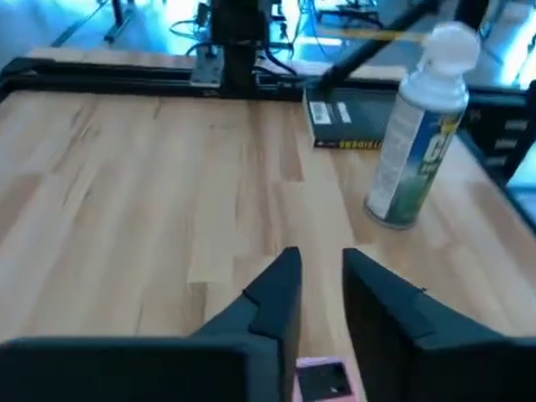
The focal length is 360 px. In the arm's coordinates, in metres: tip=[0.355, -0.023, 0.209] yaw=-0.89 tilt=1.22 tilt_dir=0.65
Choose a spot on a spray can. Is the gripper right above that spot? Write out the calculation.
Spray can: at (415, 133)
Going straight down, the gripper lands: below the image
Offset right in the image ≈ 0.115 m
Offset up in the image ≈ 0.237 m
Image right, in the arm's axes = (cos(yaw), sin(yaw)) = (cos(-0.89), sin(-0.89)) = (0.629, -0.777)
Image up, in the arm's axes = (-sin(yaw), cos(yaw)) = (0.777, 0.629)
Move = offset right * image right + offset up * image up = 0.115 * (0.629, -0.777) + 0.237 * (0.777, 0.629) = (0.256, 0.060) m
Goal = tip + move = (0.355, -0.023) + (0.256, 0.060) = (0.611, 0.037) m
Length of the move = sqrt(0.256^2 + 0.060^2) = 0.263 m
Lined up (within 0.02 m)? 0.263 >= 0.02, so no
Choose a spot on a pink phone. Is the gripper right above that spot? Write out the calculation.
Pink phone: at (321, 379)
Going straight down, the gripper lands: below the image
Offset right in the image ≈ 0.027 m
Offset up in the image ≈ 0.052 m
Image right, in the arm's axes = (cos(yaw), sin(yaw)) = (cos(-0.89), sin(-0.89)) = (0.629, -0.777)
Image up, in the arm's axes = (-sin(yaw), cos(yaw)) = (0.777, 0.629)
Move = offset right * image right + offset up * image up = 0.027 * (0.629, -0.777) + 0.052 * (0.777, 0.629) = (0.057, 0.012) m
Goal = tip + move = (0.355, -0.023) + (0.057, 0.012) = (0.412, -0.011) m
Length of the move = sqrt(0.057^2 + 0.012^2) = 0.058 m
Lined up (within 0.02 m)? 0.058 >= 0.02, so no
